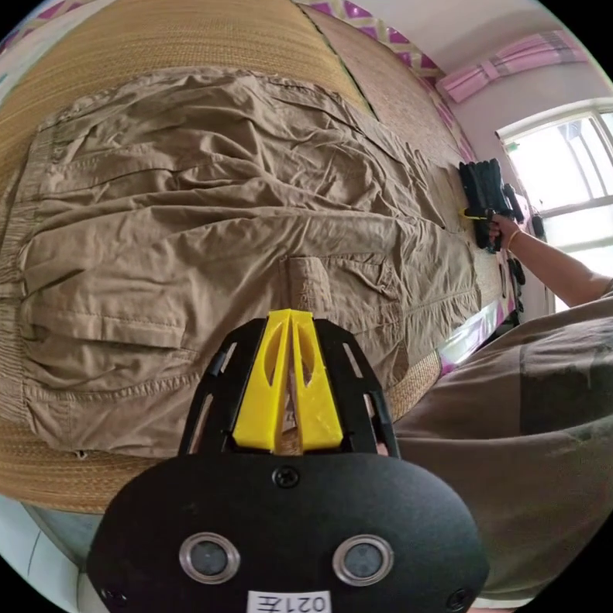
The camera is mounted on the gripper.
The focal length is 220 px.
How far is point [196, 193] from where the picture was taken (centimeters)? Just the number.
21.0
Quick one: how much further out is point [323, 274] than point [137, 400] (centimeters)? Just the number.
13.4
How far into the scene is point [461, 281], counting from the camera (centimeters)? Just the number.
62.8
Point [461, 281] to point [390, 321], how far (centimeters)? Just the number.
45.6
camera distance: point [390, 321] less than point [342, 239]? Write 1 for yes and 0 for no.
0
